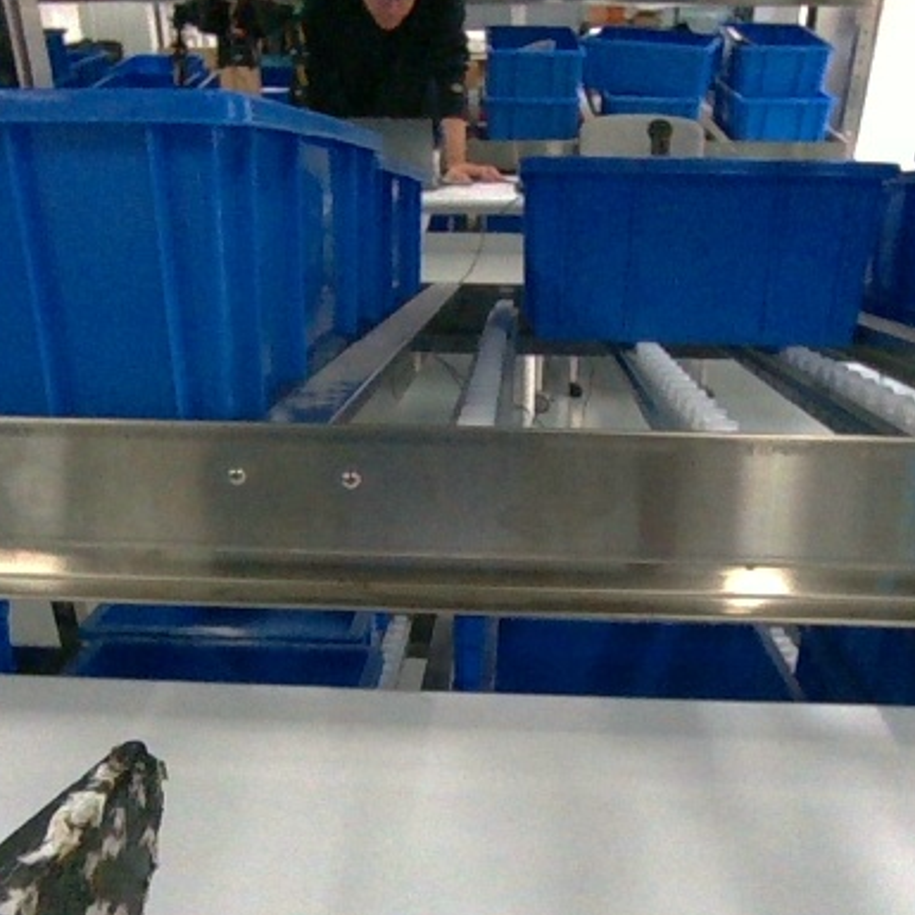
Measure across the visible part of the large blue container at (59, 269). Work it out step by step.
True size ~ 14.6 cm
Edges: (59, 93), (59, 414)
Size in the image = 414 - 93 = 321 px
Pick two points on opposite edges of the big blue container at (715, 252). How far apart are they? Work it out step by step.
True size ~ 31.7 cm
Edges: (527, 249), (869, 255)
Size in the image = sqrt((869 - 527)**2 + (255 - 249)**2) = 342 px
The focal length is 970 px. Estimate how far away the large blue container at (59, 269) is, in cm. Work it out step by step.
Distance = focal length * true size / size in the image = 970 * 14.6 / 321 = 44.1 cm
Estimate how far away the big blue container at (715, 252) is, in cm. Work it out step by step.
Distance = focal length * true size / size in the image = 970 * 31.7 / 342 = 89.9 cm
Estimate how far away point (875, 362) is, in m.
0.876
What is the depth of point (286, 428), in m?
0.458
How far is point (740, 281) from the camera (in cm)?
90.5
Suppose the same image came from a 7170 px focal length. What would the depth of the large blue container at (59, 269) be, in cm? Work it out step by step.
Distance = focal length * true size / size in the image = 7170 * 14.6 / 321 = 326.1 cm
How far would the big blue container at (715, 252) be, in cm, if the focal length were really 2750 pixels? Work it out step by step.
Distance = focal length * true size / size in the image = 2750 * 31.7 / 342 = 254.9 cm
